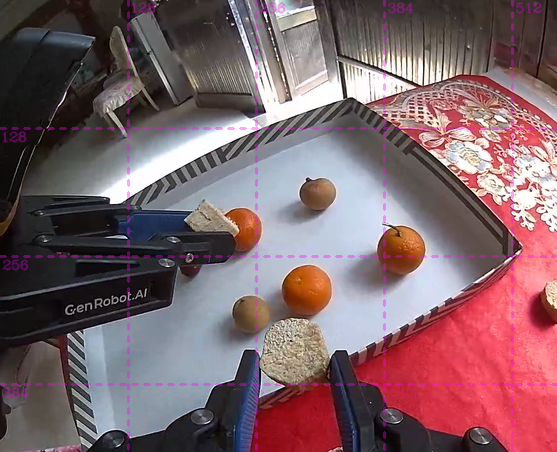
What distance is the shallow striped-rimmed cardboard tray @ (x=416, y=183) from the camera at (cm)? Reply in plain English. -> The distance from the camera to the shallow striped-rimmed cardboard tray @ (x=416, y=183) is 23.7 cm.
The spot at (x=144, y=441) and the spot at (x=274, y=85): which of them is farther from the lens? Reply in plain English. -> Between the spot at (x=144, y=441) and the spot at (x=274, y=85), the one lying at greater depth is the spot at (x=274, y=85).
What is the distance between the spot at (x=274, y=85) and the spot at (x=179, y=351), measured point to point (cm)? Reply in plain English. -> As the crow flies, the spot at (x=274, y=85) to the spot at (x=179, y=351) is 201.1 cm.
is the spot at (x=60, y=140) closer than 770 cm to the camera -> yes
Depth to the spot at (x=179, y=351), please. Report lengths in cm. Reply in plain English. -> The depth of the spot at (x=179, y=351) is 19.6 cm.
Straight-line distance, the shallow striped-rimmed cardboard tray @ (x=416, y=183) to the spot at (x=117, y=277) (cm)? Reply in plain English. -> Taking depth into account, the shallow striped-rimmed cardboard tray @ (x=416, y=183) and the spot at (x=117, y=277) are 23.3 cm apart.
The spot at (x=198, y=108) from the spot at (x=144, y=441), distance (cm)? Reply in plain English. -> The segment joining the spot at (x=198, y=108) and the spot at (x=144, y=441) has a length of 253.4 cm.
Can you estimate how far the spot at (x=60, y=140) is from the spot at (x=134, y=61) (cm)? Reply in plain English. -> The estimated distance from the spot at (x=60, y=140) to the spot at (x=134, y=61) is 194.0 cm.
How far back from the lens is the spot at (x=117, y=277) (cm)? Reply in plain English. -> Seen from the camera, the spot at (x=117, y=277) lies at a depth of 9.0 cm.
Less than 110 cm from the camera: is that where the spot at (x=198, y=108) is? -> no
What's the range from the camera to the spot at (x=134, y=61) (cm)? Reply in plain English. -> The distance from the camera to the spot at (x=134, y=61) comes out to 231.0 cm.
